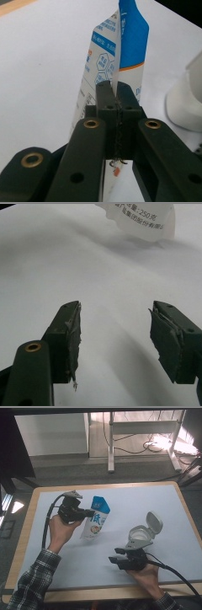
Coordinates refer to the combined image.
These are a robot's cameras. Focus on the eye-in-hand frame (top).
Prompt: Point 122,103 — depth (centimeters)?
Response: 9.3 centimeters

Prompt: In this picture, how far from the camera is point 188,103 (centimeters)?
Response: 24.7 centimeters

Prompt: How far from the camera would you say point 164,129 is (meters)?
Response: 0.076 meters

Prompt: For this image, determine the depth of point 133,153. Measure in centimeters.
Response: 8.9 centimeters

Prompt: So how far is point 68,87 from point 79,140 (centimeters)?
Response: 22.0 centimeters

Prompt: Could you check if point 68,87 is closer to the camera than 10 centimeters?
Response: Nope

